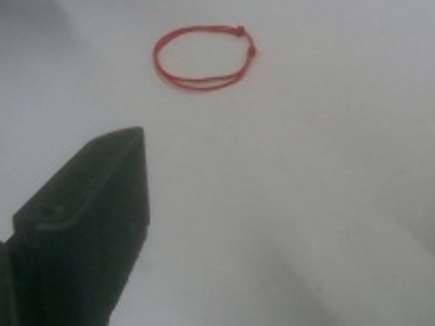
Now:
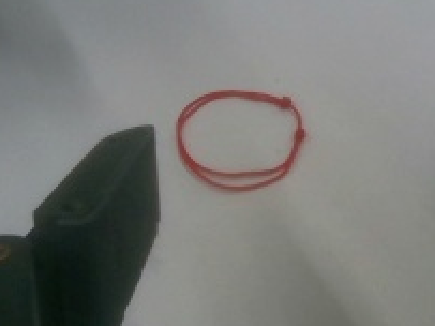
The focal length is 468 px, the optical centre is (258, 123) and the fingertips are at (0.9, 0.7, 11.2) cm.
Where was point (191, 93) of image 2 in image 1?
[163, 30]
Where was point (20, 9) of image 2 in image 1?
out of view
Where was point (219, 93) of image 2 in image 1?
[186, 28]
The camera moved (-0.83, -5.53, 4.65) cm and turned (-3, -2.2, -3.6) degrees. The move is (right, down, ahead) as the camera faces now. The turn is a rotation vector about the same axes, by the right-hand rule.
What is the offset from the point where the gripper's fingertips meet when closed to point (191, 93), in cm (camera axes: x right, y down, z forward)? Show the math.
Same point in image 1: (163, 30)
Lens distortion: small
With the camera's turn undone = (163, 30) rotated by (3, 2.2, 3.6) degrees = (187, 0)
Parallax in y = 0 − 93 = -93 px
Pixels from centre = 0 − 123 = -123 px
Depth = (focal length × move down − pixels from centre × move ahead) ÷ parallax = (468 × (-5.53) − (-123) × 4.65) ÷ (-93) = (-2588.04 − (-571.95)) ÷ (-93) = -2016.09 ÷ (-93) = 21.7 cm
Right of the camera = (x − centre x) × depth ÷ focal length = (191 − 258) × 21.7 ÷ 468 = -3.1 cm
Down from the camera = (y − centre y) × depth ÷ focal length = (93 − 123) × 21.7 ÷ 468 = -1.4 cm
From the fingertips = (right, down, depth) − fingertips = (-3.1, -1.4, 21.7) − (0.9, 0.7, 11.2) = (-4.0, -2.1, 10.5) cm
Is that point where the fingertips would close? no
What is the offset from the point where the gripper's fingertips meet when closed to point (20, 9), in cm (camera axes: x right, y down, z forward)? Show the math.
Same point in image 1: out of view, so can't triangulate
Depth ≈ 25.7 cm
Right of the camera = (x − centre x) × depth ÷ focal length = (20 − 258) × 25.7 ÷ 468 = -13.1 cm
Down from the camera = (y − centre y) × depth ÷ focal length = (9 − 123) × 25.7 ÷ 468 = -6.3 cm
From the fingertips = (right, down, depth) − fingertips = (-13.1, -6.3, 25.7) − (0.9, 0.7, 11.2) = (-14.0, -7.0, 14.5) cm
Is that point where the fingertips would close? no
